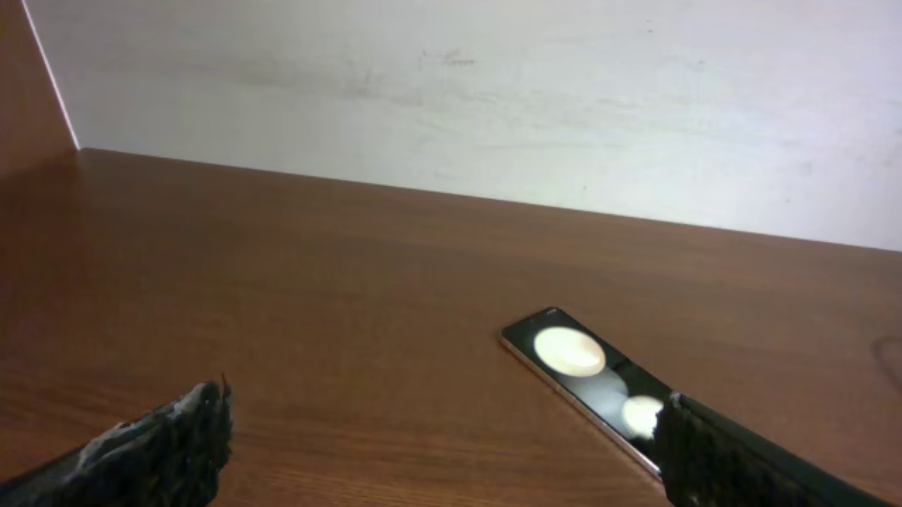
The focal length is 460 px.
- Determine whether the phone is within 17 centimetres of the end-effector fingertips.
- no
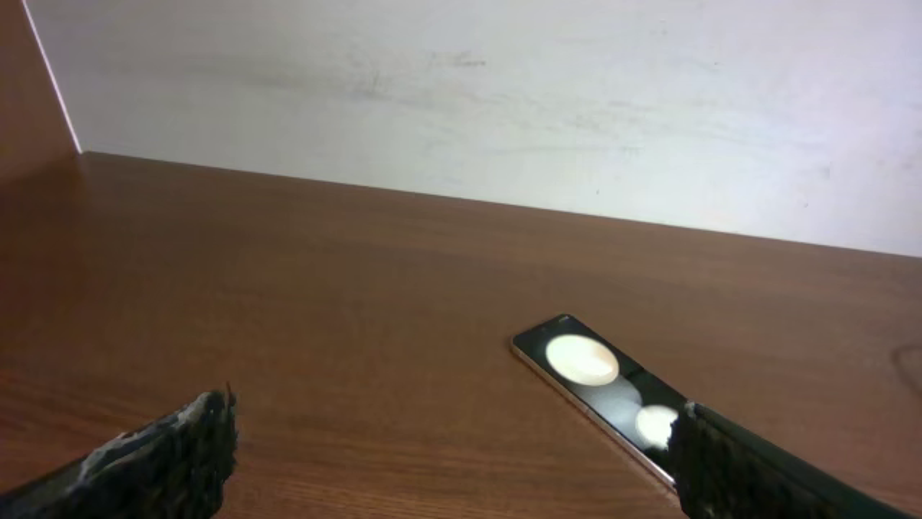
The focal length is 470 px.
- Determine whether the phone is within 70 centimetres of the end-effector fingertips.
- yes
